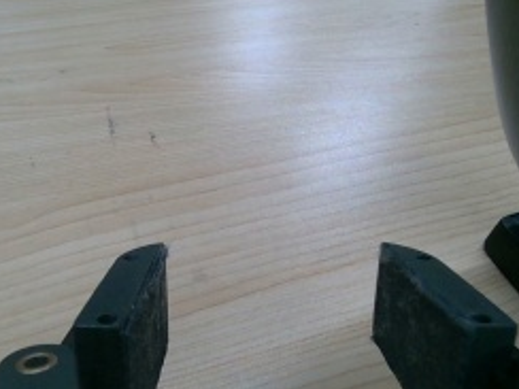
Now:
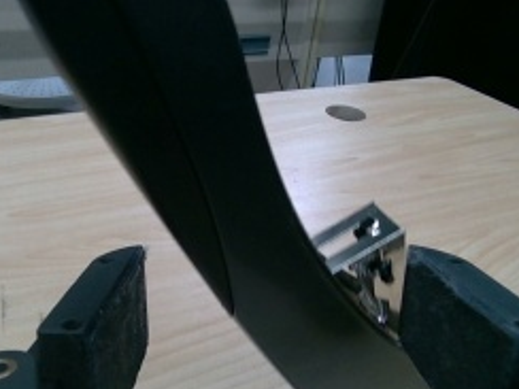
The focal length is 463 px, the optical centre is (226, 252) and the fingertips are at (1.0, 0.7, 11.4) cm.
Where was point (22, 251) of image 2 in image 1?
[124, 79]
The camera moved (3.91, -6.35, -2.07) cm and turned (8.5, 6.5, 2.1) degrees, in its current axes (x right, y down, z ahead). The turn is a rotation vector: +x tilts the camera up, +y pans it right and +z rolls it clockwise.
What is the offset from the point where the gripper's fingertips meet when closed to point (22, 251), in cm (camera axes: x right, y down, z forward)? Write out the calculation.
In image 1: (124, 79)
Lens distortion: small
Without the rotation = (124, 79) rotated by (-8.5, -6.5, -2.1) degrees = (68, 154)
Shift in y = 154 − 251 = -97 px
Pixels from centre = 154 − 252 = -98 px
Depth = (focal length × move down − pixels from centre × move ahead) ÷ shift = (463 × (-6.35) − (-98) × (-2.07)) ÷ (-97) = (-2940.05 − 202.86) ÷ (-97) = -3142.91 ÷ (-97) = 32.4 cm
Right of the camera = (x − centre x) × depth ÷ focal length = (22 − 226) × 32.4 ÷ 463 = -14.3 cm
Down from the camera = (y − centre y) × depth ÷ focal length = (251 − 252) × 32.4 ÷ 463 = -0.1 cm
Offset = (right, down, depth) − fingertips = (-14.3, -0.1, 32.4) − (1.0, 0.7, 11.4) = (-15.3, -0.8, 21.0) cm
Between the fingers? no
